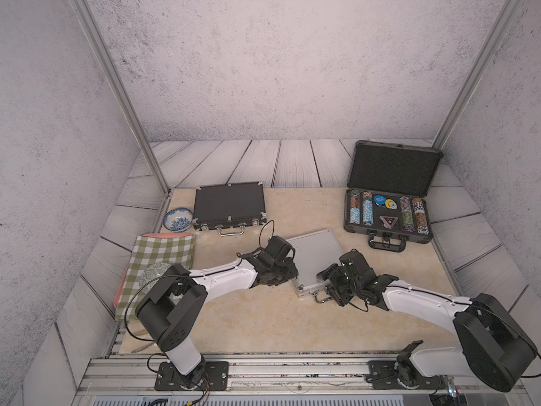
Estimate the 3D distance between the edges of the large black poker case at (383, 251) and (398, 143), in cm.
42.6
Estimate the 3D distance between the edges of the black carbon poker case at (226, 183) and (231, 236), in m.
0.249
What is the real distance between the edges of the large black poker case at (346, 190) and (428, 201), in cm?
34.2
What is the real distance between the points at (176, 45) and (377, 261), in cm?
101.3
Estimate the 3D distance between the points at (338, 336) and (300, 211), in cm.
51.5
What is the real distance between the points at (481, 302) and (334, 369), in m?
0.466
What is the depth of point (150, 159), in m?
1.109
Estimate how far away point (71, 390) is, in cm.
70.6
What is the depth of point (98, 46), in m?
0.788
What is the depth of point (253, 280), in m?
0.630
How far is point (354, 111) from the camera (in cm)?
98.6
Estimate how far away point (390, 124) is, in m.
1.030
